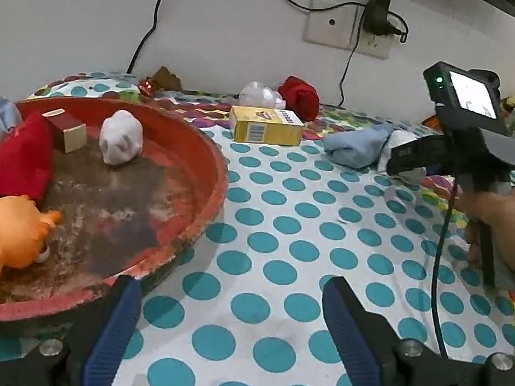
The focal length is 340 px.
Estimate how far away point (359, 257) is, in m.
0.253
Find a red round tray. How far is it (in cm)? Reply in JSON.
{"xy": [182, 150], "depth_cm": 33.8}
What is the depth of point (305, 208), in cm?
30.2
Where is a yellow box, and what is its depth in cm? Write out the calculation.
Location: (267, 126)
Opposite edges: (229, 123), (302, 129)
Size in pixels = sqrt((302 - 229)**2 + (129 - 123)**2) = 73 px
True size ~ 9.1 cm
Distance from the camera = focal length * true size / size in pixels = 340 * 9.1 / 73 = 42.4 cm
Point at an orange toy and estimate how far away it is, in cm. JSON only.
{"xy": [10, 232], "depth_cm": 16.8}
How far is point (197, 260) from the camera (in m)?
0.230
